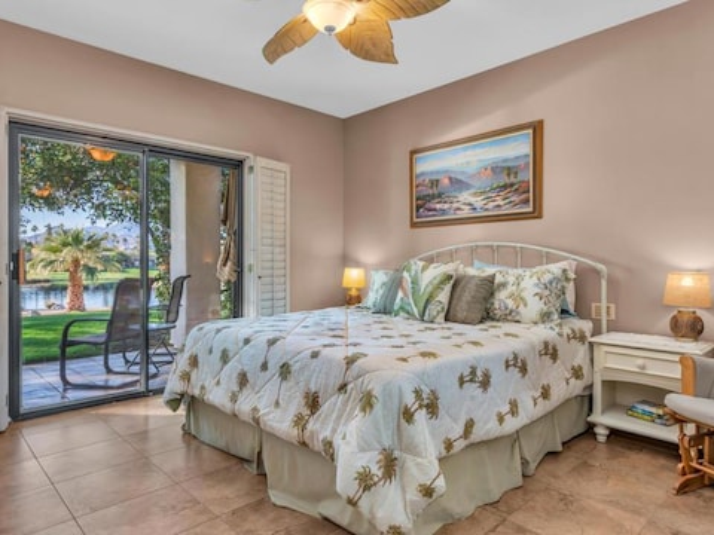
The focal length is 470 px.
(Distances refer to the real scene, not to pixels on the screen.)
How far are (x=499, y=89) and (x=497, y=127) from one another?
0.29 m

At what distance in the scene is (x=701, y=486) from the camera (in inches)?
91.9

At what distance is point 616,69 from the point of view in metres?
3.20

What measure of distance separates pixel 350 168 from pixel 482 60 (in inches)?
72.2

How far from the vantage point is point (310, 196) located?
15.9 feet

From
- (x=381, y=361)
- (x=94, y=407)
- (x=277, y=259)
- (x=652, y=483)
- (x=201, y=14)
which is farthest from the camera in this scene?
(x=277, y=259)

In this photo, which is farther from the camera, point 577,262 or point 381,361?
point 577,262

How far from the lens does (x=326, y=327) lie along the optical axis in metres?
2.80

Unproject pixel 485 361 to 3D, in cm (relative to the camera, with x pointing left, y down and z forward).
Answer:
(-60, 45, 224)

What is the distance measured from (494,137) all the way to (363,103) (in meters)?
1.46

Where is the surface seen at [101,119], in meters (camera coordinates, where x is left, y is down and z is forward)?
(1.90, -1.10, 3.46)

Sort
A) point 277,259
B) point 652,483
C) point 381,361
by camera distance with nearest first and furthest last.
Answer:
point 381,361 → point 652,483 → point 277,259

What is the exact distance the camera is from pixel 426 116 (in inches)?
171

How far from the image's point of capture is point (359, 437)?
1.75m

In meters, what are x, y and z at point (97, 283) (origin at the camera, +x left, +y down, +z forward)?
(2.04, 0.12, 3.65)

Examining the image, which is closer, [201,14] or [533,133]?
[201,14]

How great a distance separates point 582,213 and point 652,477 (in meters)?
1.73

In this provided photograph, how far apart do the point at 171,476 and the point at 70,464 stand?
2.02ft

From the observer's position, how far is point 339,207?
5130mm

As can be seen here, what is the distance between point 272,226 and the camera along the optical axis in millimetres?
4446

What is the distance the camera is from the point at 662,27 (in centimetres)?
300

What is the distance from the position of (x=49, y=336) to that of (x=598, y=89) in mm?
4344
